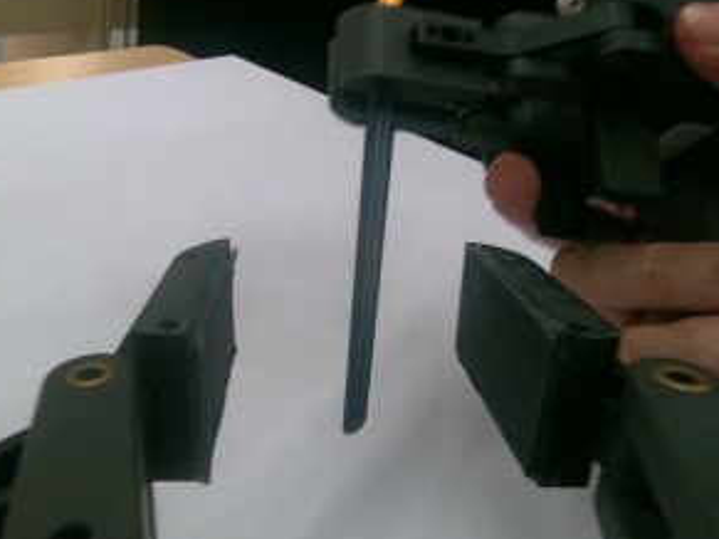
The point at <268, 515> sits 17.3 cm from the camera.
In terms of distance to the camera, between the point at <295, 97> and the point at <342, 381> the larger belongs to the point at <295, 97>.
By my estimate, the point at <715, 233> is 17.0 cm from the camera.
